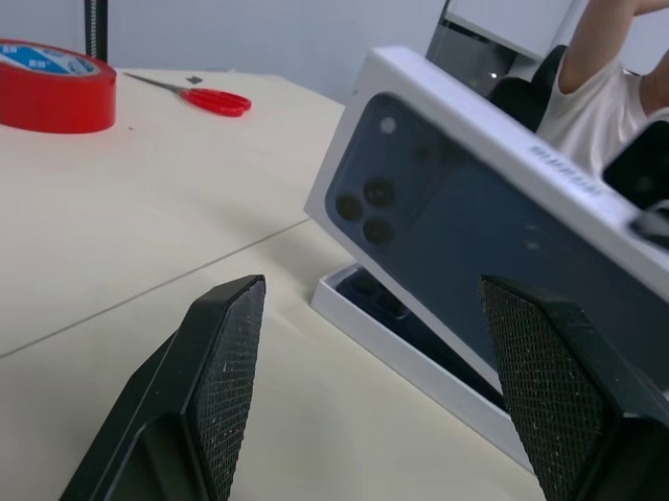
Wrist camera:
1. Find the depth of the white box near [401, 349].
228 mm
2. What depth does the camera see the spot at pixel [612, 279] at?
153 mm
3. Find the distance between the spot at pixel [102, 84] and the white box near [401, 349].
357 mm
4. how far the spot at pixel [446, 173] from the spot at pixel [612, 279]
76 mm
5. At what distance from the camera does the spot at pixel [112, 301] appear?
218 mm
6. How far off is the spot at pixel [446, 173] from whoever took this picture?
179 mm
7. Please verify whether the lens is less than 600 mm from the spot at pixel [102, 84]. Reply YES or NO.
YES
